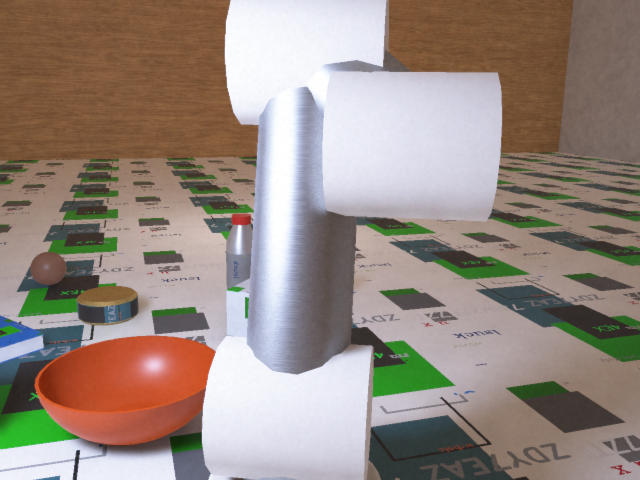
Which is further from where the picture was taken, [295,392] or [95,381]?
[95,381]

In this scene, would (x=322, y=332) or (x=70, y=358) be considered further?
(x=70, y=358)

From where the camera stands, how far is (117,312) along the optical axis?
0.87m

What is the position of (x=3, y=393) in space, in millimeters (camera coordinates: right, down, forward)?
(-346, 168, 673)

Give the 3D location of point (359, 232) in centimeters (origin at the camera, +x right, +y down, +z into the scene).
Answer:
(9.7, -1.8, 150.5)

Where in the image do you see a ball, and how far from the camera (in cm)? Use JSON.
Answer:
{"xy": [48, 268], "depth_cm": 102.8}

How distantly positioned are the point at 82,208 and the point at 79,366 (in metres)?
1.22

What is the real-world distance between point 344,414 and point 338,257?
10.7 centimetres

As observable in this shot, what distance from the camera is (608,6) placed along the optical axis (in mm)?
3484

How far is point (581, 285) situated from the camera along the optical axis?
3.602 feet

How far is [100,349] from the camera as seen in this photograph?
66.6cm

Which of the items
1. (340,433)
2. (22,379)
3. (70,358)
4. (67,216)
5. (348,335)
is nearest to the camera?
(340,433)

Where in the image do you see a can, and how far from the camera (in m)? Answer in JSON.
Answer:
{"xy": [107, 305], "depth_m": 0.865}

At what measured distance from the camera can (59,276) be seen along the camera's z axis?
3.425 ft

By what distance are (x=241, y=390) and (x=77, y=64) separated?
9.774ft

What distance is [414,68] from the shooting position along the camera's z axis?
3533mm

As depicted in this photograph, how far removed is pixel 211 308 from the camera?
951 mm

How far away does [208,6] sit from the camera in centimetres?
312.6

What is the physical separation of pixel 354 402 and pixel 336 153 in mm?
164
